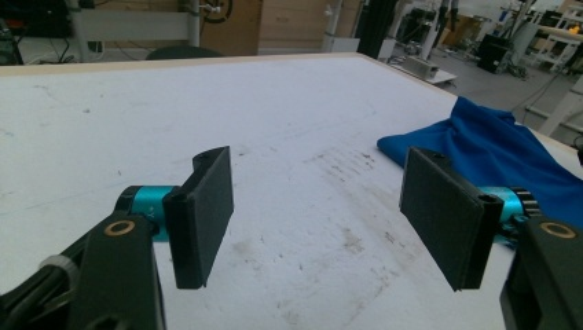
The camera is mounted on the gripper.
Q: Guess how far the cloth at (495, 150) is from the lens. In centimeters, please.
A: 34.4 cm
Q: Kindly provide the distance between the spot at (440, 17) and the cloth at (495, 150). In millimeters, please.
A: 3126 mm
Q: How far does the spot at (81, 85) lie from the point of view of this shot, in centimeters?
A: 31.0 cm
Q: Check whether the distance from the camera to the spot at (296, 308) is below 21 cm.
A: yes
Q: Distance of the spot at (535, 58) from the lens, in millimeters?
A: 4105 mm
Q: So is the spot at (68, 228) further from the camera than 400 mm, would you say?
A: no
